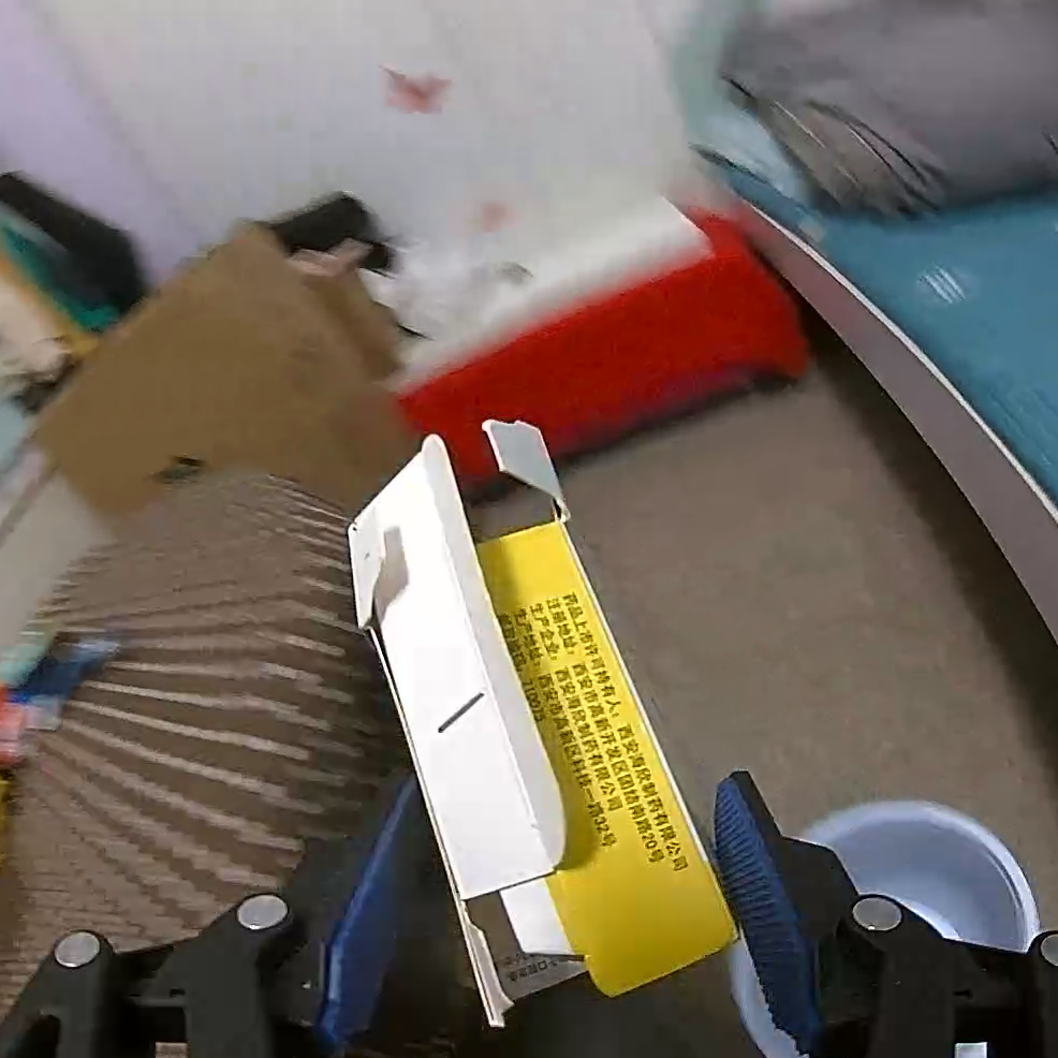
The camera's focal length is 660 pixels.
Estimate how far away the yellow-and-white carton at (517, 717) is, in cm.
11.0
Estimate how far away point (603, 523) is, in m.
1.305
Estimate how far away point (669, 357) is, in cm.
123.2
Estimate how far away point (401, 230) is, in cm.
130.9
